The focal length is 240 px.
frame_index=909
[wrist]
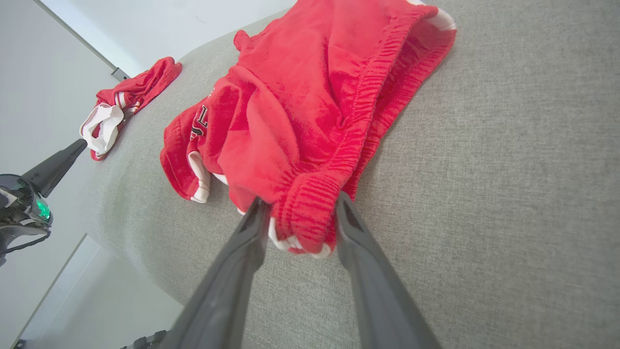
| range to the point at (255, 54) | 0.253 m |
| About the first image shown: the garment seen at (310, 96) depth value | 0.171 m |
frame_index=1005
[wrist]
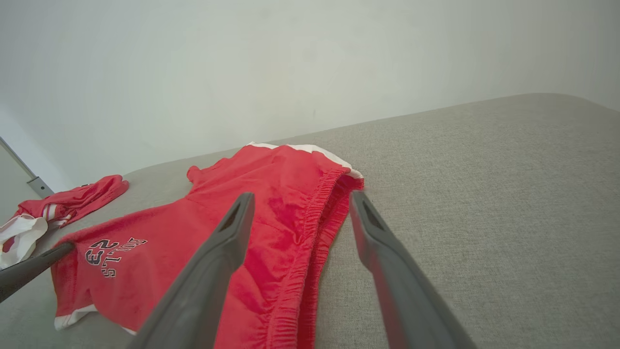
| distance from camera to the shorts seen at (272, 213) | 0.263 m |
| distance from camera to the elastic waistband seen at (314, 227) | 0.215 m |
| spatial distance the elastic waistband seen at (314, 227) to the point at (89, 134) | 1.040 m |
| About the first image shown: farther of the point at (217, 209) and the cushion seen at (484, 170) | the point at (217, 209) |
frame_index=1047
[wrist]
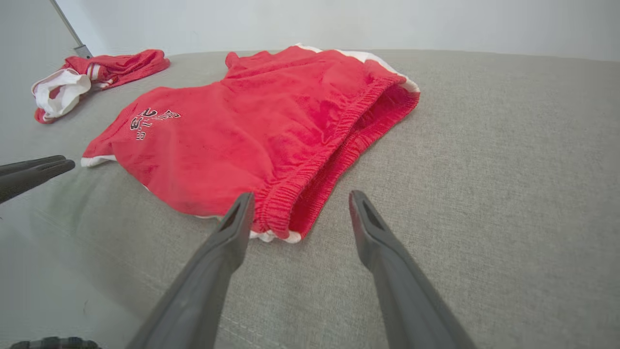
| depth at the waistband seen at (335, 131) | 0.206 m |
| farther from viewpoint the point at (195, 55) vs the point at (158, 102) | the point at (195, 55) |
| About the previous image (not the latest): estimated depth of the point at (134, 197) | 0.442 m |
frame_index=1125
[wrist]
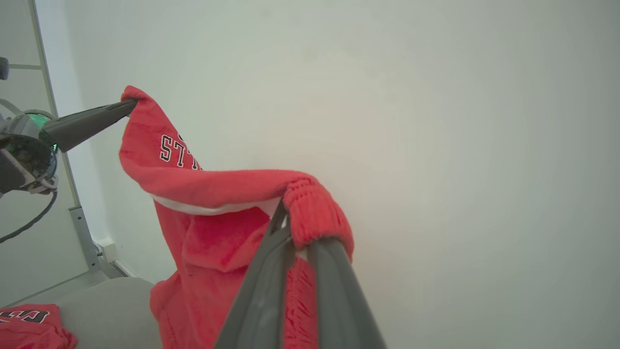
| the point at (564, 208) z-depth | 0.246 m |
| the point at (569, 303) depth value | 0.251 m |
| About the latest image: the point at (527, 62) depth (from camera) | 0.232 m |
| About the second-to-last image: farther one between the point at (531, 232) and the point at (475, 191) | the point at (475, 191) |
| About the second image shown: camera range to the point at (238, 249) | 0.087 m |
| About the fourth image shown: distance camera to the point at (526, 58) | 0.231 m |
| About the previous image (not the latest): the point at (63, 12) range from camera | 0.879 m |
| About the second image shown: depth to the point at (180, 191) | 0.398 m |
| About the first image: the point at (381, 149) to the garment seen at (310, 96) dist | 0.064 m |
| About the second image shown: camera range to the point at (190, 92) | 0.676 m |
